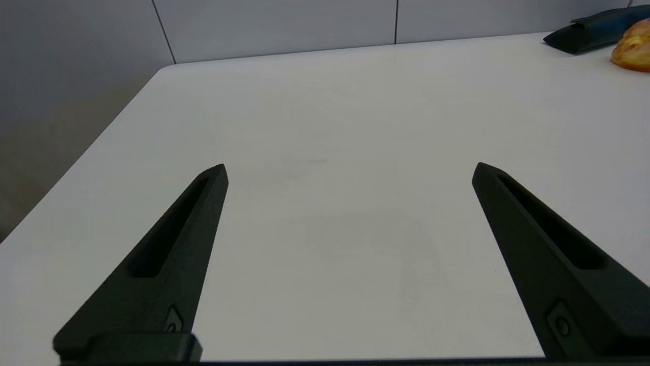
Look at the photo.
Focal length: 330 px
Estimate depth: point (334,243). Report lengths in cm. 25.2 cm.
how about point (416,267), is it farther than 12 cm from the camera Yes.
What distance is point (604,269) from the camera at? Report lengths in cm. 7.4 cm.
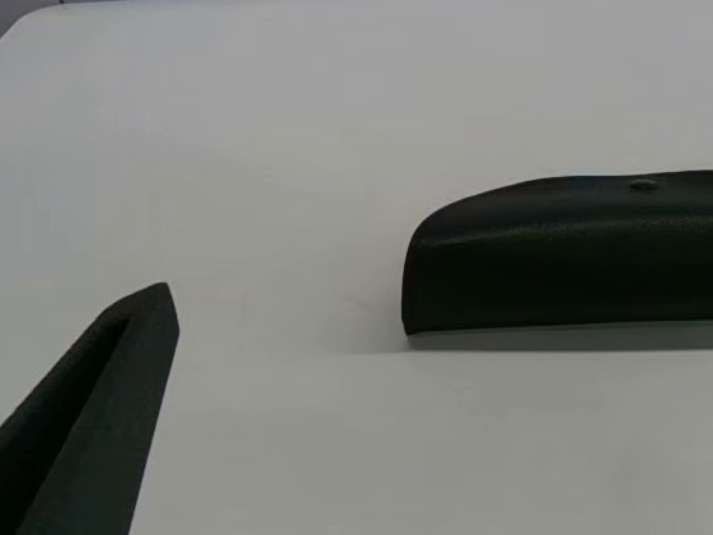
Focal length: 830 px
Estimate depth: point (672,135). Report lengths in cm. 39.6 cm.
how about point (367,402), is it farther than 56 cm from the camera No.
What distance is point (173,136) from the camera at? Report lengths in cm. 44.4 cm.
